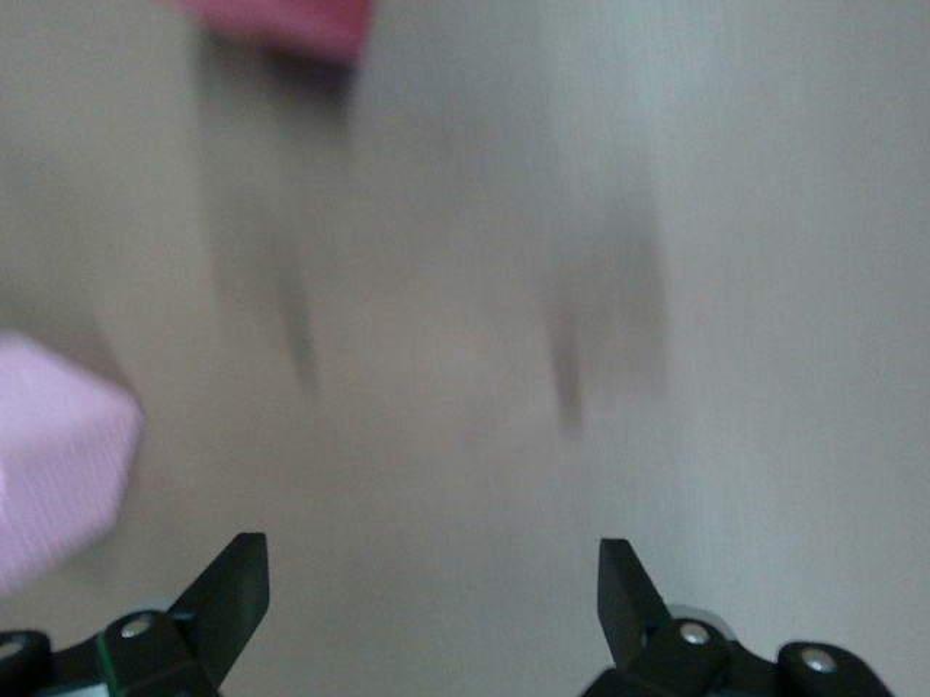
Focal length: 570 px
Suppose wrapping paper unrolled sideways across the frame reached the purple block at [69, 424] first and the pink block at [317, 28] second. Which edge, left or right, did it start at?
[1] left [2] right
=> [1]
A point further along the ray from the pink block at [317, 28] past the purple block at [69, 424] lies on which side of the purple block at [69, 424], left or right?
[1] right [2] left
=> [2]
